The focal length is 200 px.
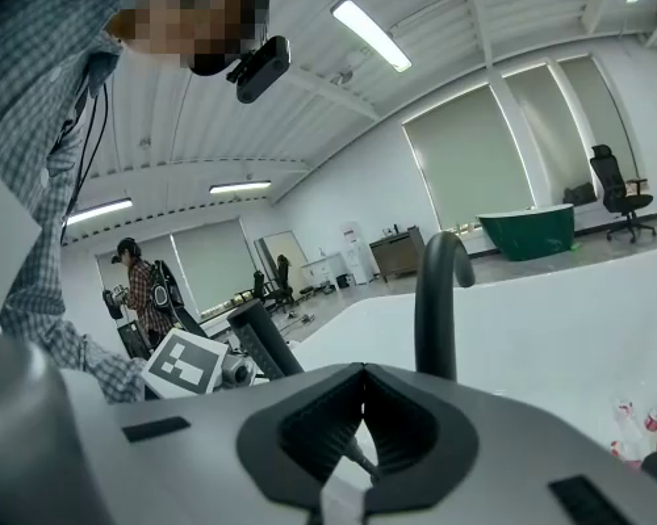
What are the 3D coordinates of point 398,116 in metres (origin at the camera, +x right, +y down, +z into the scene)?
(1.174, -2.655, 2.888)

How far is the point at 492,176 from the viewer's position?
2306 millimetres

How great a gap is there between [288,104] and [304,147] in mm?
1304

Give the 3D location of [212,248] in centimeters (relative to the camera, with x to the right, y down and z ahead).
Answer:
(-285.0, -32.9, 457.9)

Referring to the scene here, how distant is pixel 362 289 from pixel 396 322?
9.406ft

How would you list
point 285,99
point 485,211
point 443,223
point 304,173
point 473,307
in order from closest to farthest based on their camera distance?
1. point 473,307
2. point 285,99
3. point 485,211
4. point 443,223
5. point 304,173

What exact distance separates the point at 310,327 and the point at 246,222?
11.373 ft

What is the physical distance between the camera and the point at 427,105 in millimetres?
2531

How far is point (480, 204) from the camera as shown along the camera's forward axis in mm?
2564

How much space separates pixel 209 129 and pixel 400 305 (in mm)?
3090

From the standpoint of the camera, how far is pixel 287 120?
262.0 cm

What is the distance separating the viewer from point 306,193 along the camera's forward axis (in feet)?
15.724

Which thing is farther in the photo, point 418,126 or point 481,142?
point 418,126

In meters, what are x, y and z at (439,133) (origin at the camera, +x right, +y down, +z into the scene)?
(1.796, -2.215, 2.614)

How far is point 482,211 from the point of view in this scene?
2.573 metres

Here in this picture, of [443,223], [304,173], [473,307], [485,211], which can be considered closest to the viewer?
[473,307]

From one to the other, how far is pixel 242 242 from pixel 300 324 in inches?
119.59

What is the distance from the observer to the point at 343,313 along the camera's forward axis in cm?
101.8

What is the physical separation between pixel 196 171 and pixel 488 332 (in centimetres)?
389.6

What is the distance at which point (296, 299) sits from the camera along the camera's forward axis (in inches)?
191.59

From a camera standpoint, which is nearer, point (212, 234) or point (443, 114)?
point (443, 114)

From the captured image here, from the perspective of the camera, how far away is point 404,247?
10.147ft

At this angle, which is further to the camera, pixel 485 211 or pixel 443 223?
pixel 443 223
